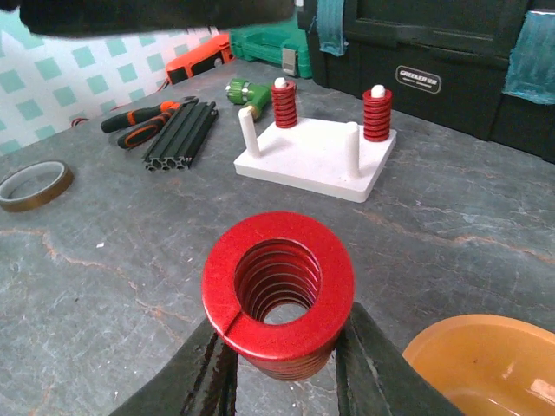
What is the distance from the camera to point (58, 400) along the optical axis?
0.234 metres

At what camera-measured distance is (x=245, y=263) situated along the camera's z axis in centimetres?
8.2

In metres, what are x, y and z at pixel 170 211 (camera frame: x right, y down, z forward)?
(-0.114, 0.006, 0.368)

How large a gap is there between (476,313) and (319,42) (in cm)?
38.9

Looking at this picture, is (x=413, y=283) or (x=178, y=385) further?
(x=413, y=283)

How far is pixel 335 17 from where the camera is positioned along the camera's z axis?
1.380ft

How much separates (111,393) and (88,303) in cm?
9.0

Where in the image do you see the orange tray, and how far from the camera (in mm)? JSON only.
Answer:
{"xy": [486, 365], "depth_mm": 181}

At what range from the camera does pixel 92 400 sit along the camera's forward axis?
231 mm

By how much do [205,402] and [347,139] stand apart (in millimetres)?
273

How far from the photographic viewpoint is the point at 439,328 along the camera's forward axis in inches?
6.51

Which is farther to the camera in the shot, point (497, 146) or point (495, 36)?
point (497, 146)

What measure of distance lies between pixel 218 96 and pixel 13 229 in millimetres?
351

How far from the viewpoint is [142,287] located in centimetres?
29.7

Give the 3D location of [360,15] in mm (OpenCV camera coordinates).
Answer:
(103, -231, 403)

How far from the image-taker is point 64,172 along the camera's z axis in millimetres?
440

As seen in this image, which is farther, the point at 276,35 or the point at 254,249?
the point at 276,35

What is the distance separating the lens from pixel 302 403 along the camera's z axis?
0.690ft
